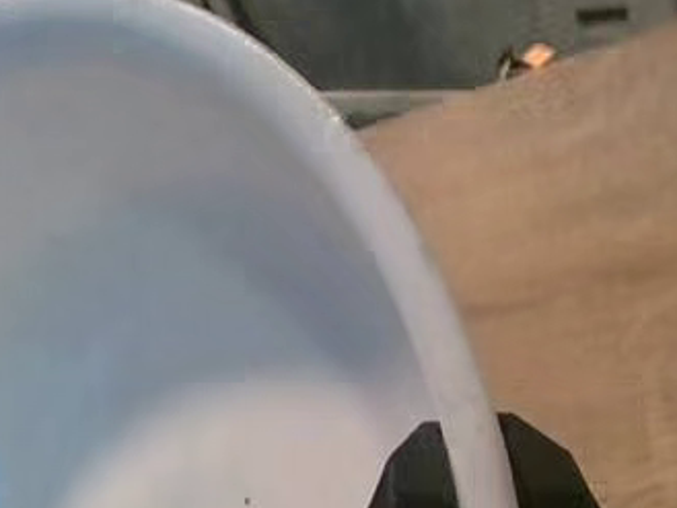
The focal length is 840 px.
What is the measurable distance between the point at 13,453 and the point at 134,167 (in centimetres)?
6.0

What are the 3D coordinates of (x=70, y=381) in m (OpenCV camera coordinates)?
(-0.046, 0.022, 0.145)

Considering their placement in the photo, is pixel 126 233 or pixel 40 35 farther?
pixel 126 233

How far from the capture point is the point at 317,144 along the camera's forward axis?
0.258ft

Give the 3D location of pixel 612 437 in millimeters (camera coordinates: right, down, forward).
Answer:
(75, 50, 223)

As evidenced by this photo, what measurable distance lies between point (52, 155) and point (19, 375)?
43 millimetres

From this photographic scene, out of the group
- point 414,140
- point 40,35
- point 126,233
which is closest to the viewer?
point 40,35

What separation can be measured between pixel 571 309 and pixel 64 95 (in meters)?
0.204

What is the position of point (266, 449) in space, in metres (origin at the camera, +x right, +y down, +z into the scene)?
(-0.011, 0.030, 0.126)

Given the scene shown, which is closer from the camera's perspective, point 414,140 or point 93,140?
point 93,140

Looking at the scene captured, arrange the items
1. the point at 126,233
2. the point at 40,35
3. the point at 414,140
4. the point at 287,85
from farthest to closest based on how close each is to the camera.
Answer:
the point at 414,140
the point at 126,233
the point at 40,35
the point at 287,85

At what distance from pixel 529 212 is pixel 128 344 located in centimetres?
24.0

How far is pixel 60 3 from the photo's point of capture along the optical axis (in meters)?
0.103

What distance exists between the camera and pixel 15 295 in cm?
14.4

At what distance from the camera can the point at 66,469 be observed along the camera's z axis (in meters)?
0.145

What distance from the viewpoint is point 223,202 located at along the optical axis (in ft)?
0.392

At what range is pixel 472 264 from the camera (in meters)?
0.335

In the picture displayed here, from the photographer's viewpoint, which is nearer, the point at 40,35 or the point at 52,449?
the point at 40,35

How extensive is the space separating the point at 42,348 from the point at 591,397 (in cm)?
15.9

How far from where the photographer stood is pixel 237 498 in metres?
0.128

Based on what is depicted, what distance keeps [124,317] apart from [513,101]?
35.9 cm

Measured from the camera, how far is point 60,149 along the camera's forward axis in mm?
126

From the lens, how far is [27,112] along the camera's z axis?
0.121 metres
